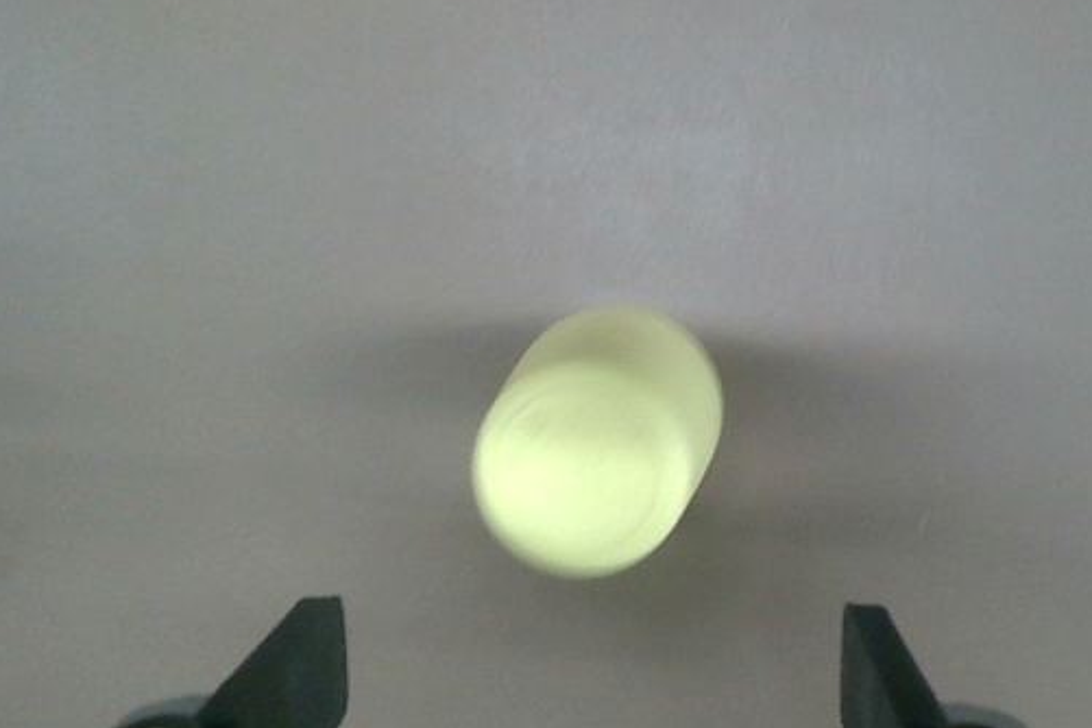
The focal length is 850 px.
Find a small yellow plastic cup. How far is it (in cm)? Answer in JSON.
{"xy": [600, 439], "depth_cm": 21.6}
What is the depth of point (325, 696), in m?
0.140
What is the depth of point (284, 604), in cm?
31.0
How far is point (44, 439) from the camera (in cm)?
31.0
